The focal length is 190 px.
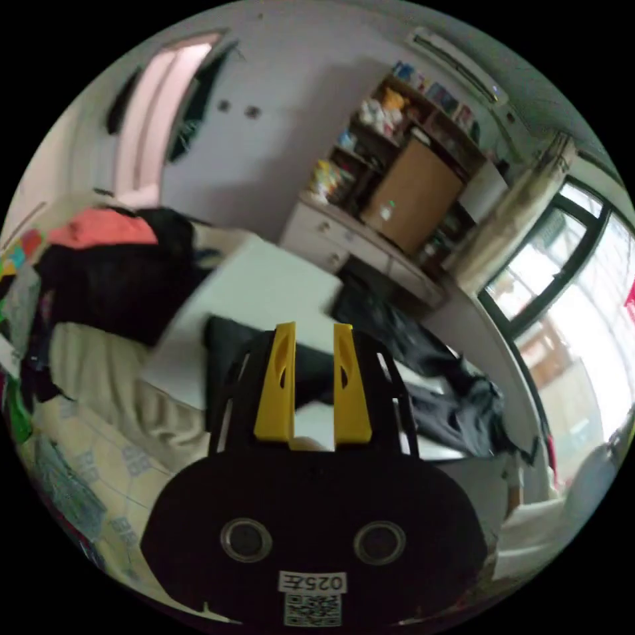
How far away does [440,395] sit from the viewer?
0.464 meters

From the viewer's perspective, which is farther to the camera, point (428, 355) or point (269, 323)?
point (428, 355)

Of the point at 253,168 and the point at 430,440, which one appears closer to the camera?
the point at 430,440

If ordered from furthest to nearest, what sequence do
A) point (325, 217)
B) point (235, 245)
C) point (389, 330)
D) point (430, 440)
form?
point (325, 217) > point (235, 245) > point (389, 330) > point (430, 440)

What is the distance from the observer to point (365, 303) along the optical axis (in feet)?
1.801

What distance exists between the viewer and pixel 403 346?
52.1cm

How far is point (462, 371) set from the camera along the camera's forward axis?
1.763 feet

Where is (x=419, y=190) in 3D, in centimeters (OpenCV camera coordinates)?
(78.0, -98.6, 112.0)

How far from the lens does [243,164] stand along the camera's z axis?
1.265 metres

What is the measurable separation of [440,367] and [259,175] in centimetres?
189.5

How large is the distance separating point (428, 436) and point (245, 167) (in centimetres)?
209.2

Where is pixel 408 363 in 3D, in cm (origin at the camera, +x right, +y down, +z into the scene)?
(25.8, 12.9, 48.5)

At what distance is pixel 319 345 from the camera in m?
0.384

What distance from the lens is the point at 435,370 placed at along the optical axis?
1.764ft

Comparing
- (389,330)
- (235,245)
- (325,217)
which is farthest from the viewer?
(325,217)

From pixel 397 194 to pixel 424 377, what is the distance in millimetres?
1324

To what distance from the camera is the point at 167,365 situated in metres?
0.236

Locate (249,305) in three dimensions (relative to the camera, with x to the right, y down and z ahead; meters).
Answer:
(-0.140, -0.026, 0.374)

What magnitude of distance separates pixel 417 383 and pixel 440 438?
0.552ft

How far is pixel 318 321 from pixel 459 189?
1.718 m

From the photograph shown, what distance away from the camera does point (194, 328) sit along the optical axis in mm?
290

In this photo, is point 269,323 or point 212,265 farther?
point 212,265

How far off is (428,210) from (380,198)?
427 millimetres
